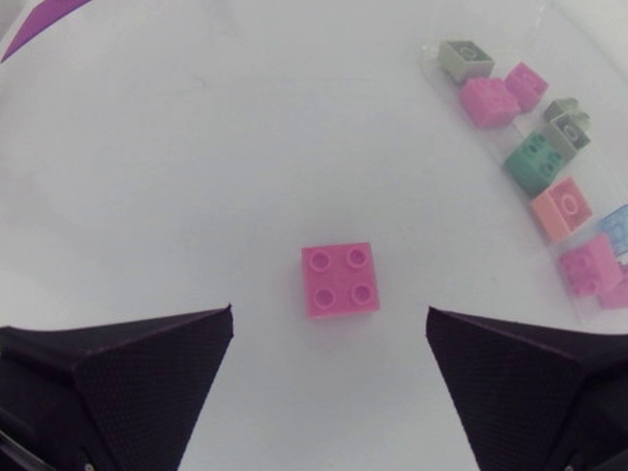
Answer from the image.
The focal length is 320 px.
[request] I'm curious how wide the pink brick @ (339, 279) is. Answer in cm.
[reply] 3.1 cm
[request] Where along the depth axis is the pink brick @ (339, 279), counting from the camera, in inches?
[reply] 5.4 in
